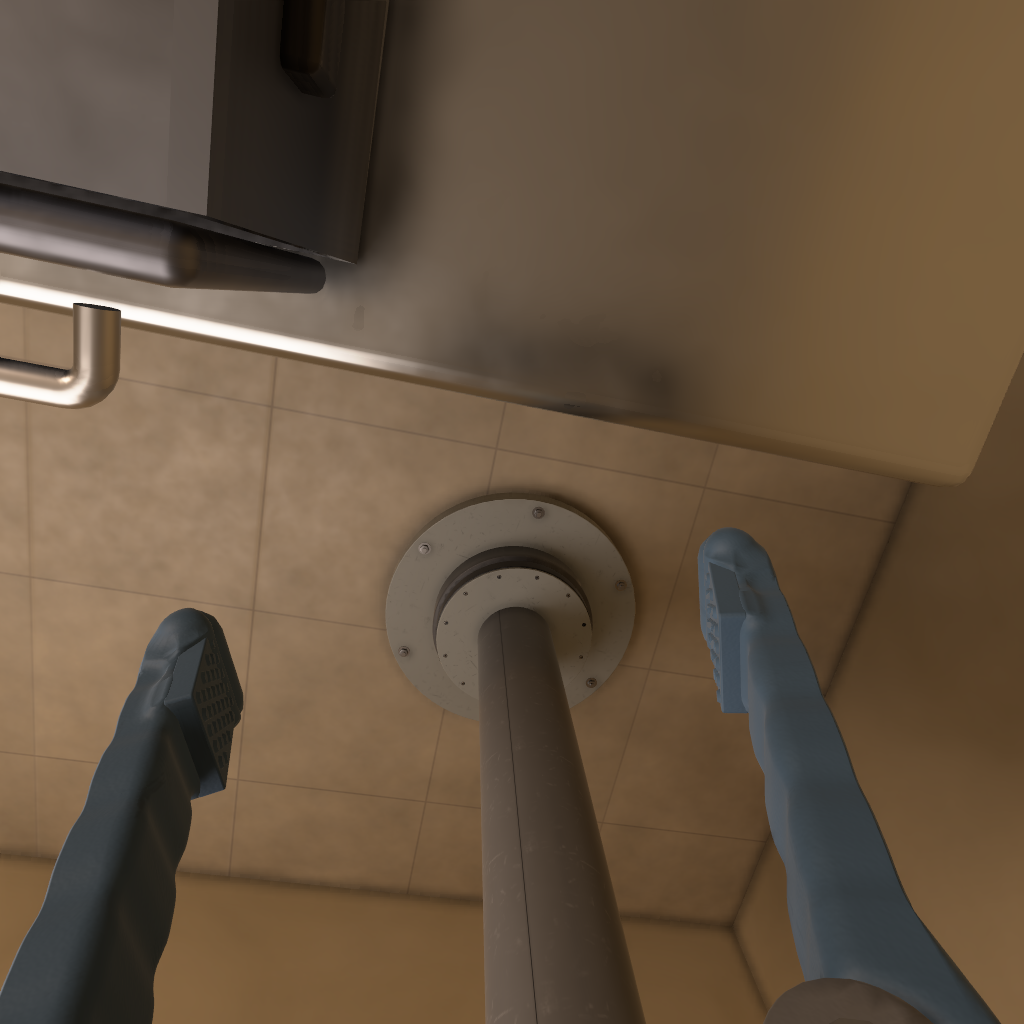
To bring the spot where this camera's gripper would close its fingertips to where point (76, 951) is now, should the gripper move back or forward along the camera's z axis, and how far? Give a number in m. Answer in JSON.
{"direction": "back", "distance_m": 0.093}

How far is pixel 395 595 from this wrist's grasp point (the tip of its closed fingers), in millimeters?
1206

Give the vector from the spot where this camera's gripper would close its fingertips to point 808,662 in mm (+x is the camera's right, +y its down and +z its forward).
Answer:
(66, -2, -57)

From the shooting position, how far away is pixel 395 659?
4.749ft

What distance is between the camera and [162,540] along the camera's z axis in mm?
1327

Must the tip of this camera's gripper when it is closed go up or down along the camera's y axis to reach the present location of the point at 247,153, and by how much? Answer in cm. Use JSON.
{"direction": "up", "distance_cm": 15.5}

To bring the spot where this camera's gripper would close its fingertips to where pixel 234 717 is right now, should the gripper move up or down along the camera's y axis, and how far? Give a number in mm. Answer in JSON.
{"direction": "down", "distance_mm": 23}

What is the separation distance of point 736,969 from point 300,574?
1.494 m

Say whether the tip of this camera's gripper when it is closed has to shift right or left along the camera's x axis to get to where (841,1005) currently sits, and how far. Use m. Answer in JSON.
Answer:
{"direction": "right", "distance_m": 0.044}

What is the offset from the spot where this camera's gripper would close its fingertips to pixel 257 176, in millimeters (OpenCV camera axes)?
(-82, -154, 64)

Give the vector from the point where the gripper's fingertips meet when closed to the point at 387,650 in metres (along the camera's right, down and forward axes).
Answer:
(-0.267, 0.282, 1.265)

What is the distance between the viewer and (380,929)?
155.9 centimetres

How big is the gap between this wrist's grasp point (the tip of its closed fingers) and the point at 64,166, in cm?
18.3

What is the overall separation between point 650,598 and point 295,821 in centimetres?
102.1

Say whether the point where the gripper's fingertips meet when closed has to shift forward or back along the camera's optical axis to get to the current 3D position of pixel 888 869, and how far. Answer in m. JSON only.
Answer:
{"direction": "back", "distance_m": 0.097}

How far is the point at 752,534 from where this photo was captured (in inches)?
55.34

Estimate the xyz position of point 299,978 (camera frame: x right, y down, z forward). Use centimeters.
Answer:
(-46.9, 102.9, 141.4)

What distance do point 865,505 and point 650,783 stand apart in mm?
837

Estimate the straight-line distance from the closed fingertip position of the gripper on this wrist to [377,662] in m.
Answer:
1.343

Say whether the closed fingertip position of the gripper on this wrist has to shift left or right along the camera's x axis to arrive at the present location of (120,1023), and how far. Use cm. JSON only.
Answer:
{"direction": "left", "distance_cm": 3.8}
